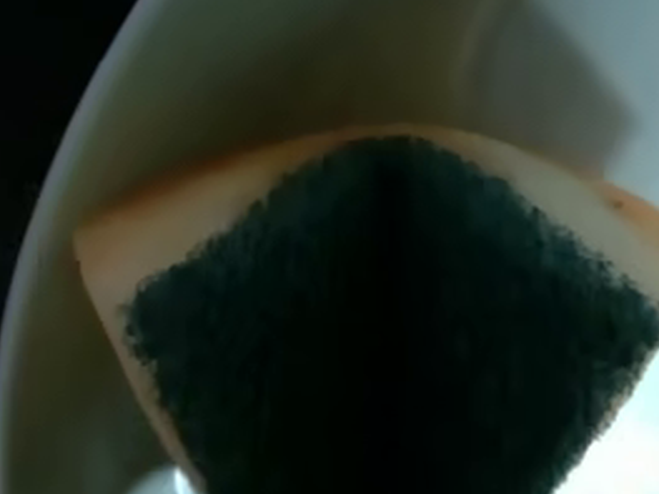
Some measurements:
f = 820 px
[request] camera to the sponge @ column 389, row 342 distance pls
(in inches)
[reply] 2.8
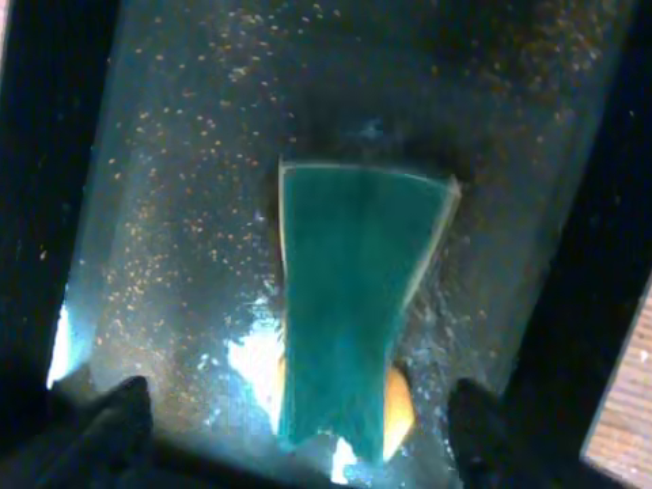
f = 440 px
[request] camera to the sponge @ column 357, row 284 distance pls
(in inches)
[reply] 5.1
